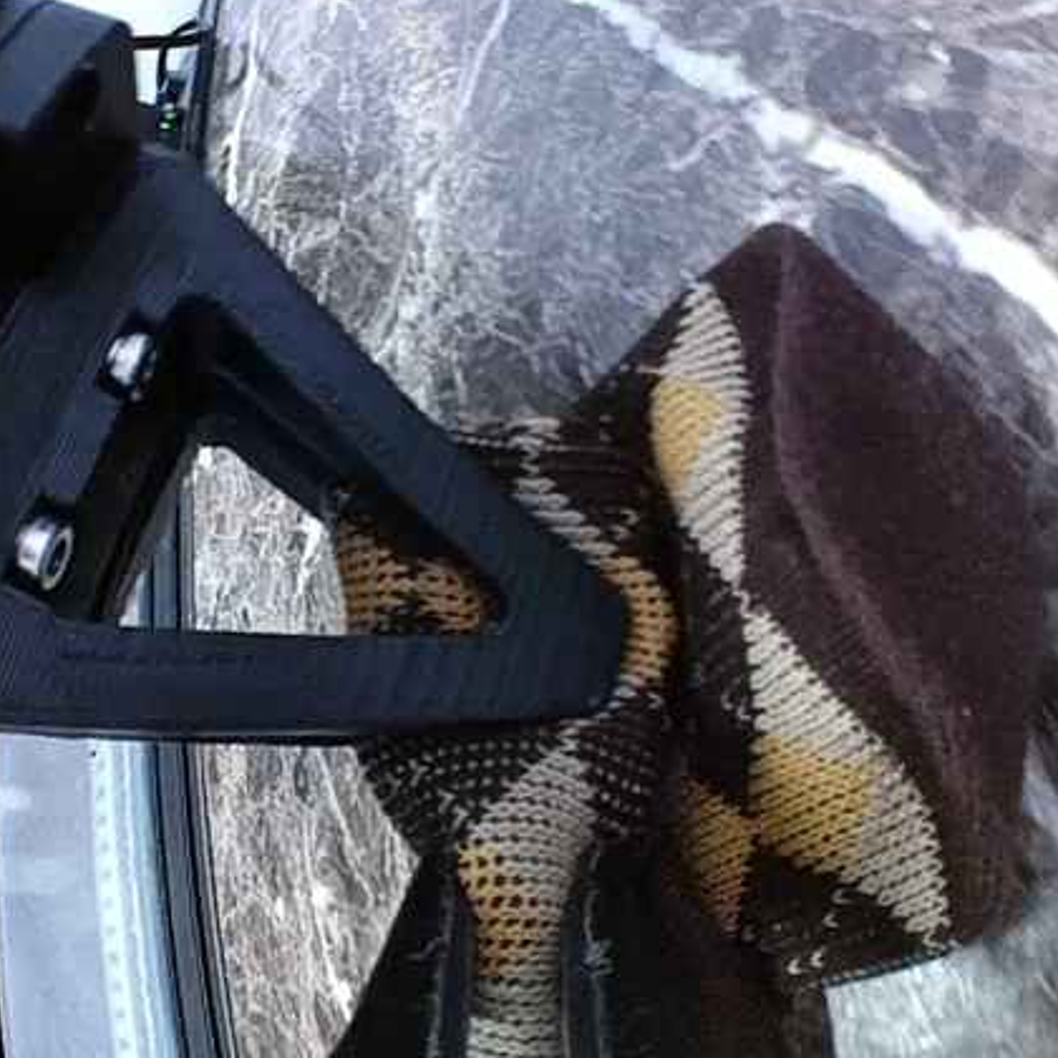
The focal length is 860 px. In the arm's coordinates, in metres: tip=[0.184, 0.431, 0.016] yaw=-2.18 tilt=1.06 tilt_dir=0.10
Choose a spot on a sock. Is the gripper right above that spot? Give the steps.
Sock: pixel (842, 681)
Going straight down, the gripper lands at: (616, 872)
Error right in the picture ≈ 0.039 m
Error up in the picture ≈ 0.025 m
Picture right, in the arm's axes = (cos(yaw), sin(yaw)) = (cos(-2.18), sin(-2.18)) = (-0.572, -0.820)
Picture up, in the arm's axes = (-sin(yaw), cos(yaw)) = (0.820, -0.572)
Move = error right · picture right + error up · picture up = 0.039 · (-0.572, -0.820) + 0.025 · (0.820, -0.572) = (-0.002, -0.046) m
New position = tip + move = (0.184, 0.431) + (-0.002, -0.046) = (0.182, 0.385) m
Length of the move = √((-0.002)² + (-0.046)²) = 0.046 m
Lined up (within 0.02 m)? 0.046 ≥ 0.02, so no
